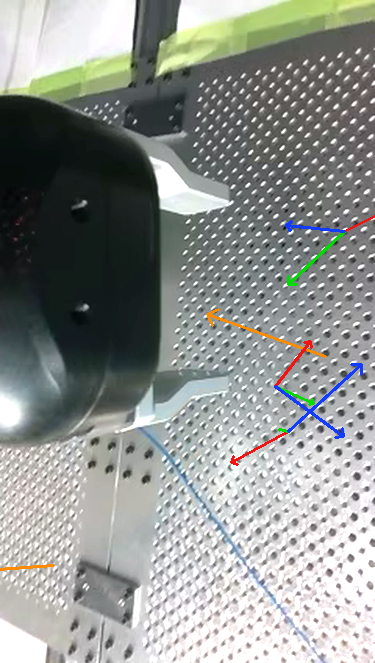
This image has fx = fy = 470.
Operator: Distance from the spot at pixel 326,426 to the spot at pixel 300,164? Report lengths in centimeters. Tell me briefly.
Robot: ~29.0 cm
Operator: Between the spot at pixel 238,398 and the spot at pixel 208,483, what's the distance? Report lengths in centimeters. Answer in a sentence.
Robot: It's about 10.6 cm.
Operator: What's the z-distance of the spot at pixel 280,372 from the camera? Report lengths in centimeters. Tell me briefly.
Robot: Approximately 52.7 cm.
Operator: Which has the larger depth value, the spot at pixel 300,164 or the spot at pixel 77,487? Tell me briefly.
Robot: The spot at pixel 77,487, by depth.
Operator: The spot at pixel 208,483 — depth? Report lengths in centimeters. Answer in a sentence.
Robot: Its depth is about 55.4 cm.
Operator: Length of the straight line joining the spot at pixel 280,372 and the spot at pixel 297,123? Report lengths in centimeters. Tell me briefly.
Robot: Straight line: 28.4 cm.
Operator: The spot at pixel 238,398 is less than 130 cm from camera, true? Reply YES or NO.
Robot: YES
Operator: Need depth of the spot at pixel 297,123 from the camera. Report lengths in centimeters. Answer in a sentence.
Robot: That's 54.5 cm.
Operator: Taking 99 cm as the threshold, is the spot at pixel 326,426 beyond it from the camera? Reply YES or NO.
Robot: NO
